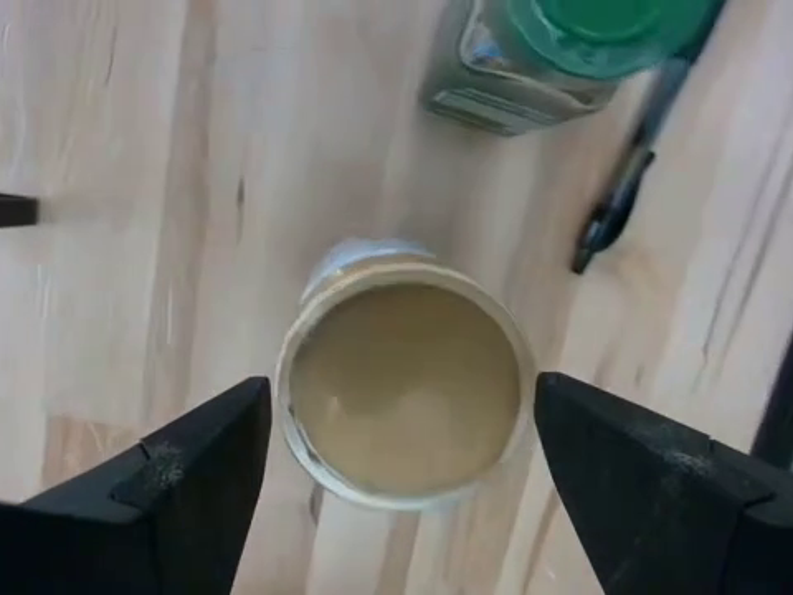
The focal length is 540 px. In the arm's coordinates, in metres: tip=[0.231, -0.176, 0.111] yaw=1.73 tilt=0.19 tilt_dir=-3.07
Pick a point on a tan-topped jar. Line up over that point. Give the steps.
Tan-topped jar: at (403, 390)
Spot straight below the gripper: (389, 373)
Offset right in the image ≈ 0.003 m
Offset up in the image ≈ -0.005 m
Image right, in the arm's axes = (cos(yaw), sin(yaw)) = (cos(1.73), sin(1.73)) = (-0.159, 0.987)
Image up, in the arm's axes = (-sin(yaw), cos(yaw)) = (-0.987, -0.159)
Move = offset right · image right + offset up · image up = 0.003 · (-0.159, 0.987) + (-0.005) · (-0.987, -0.159) = (0.004, 0.004) m
Goal = tip + move = (0.231, -0.176) + (0.004, 0.004) = (0.235, -0.172) m
Length of the move = √(0.004² + 0.004²) = 0.006 m
Lined up before the move (within 0.02 m)? 0.006 < 0.02, so yes
